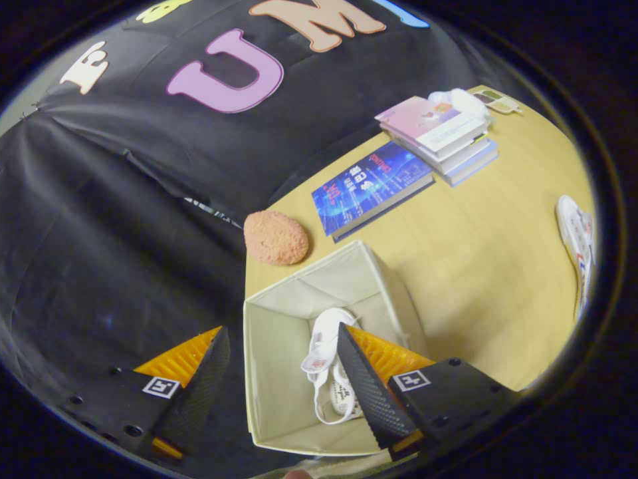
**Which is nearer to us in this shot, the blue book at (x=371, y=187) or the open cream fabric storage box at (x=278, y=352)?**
The open cream fabric storage box.

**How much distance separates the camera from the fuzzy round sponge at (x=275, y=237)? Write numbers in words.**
Forty-eight centimetres.

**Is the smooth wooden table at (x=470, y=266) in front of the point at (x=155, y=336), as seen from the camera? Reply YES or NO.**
YES.

